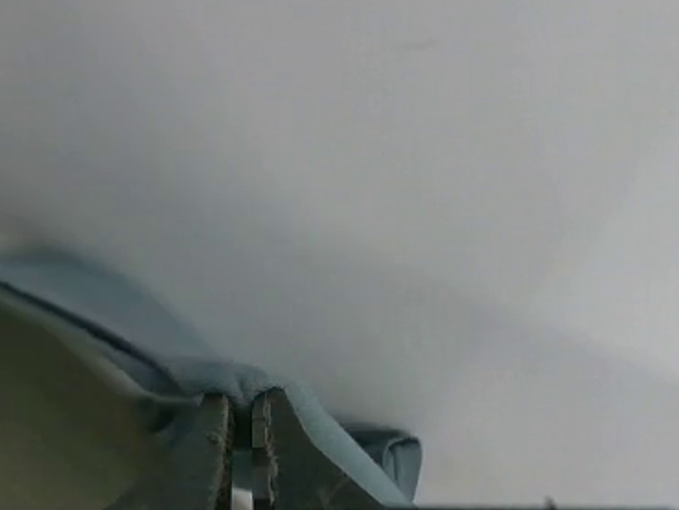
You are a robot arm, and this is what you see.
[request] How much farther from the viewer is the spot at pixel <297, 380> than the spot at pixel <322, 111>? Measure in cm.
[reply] Relative to the camera, the spot at pixel <297, 380> is deeper than the spot at pixel <322, 111> by 22.1 centimeters.
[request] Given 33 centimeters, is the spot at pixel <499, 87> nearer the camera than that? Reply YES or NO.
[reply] NO
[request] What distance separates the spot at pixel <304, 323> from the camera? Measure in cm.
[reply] The scene depth at the spot at pixel <304, 323> is 59.7 centimeters.
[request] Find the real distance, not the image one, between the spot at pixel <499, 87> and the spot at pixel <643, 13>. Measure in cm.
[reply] The vector from the spot at pixel <499, 87> to the spot at pixel <643, 13> has a length of 7.6 centimeters.
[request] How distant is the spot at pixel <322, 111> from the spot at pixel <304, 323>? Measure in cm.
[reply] The segment joining the spot at pixel <304, 323> and the spot at pixel <322, 111> has a length of 21.2 centimeters.
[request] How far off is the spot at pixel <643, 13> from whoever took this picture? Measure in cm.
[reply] The spot at pixel <643, 13> appears at a camera distance of 37.9 centimeters.
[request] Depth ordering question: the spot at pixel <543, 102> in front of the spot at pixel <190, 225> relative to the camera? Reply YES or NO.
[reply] YES
